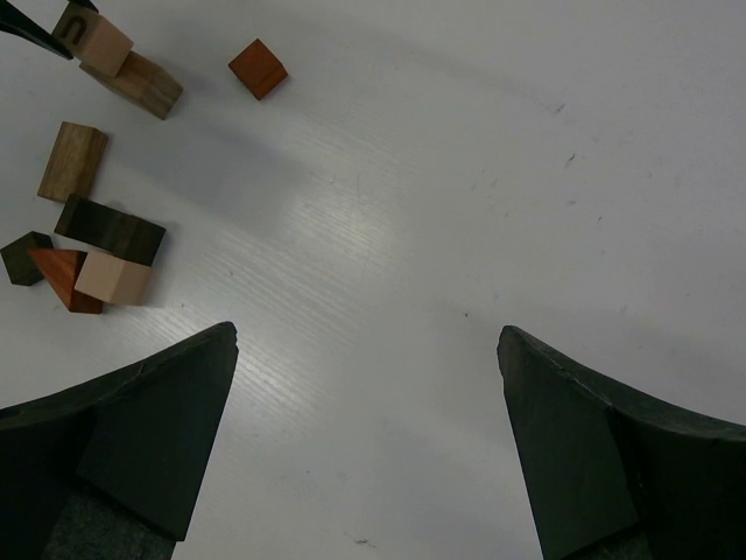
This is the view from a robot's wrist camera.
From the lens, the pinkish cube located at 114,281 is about 11.8 in away.
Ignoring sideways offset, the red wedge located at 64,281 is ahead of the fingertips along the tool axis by 4.3 in.
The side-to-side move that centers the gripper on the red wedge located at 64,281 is 8.2 in to the left.
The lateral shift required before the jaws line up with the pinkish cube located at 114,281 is 6.8 in to the left.
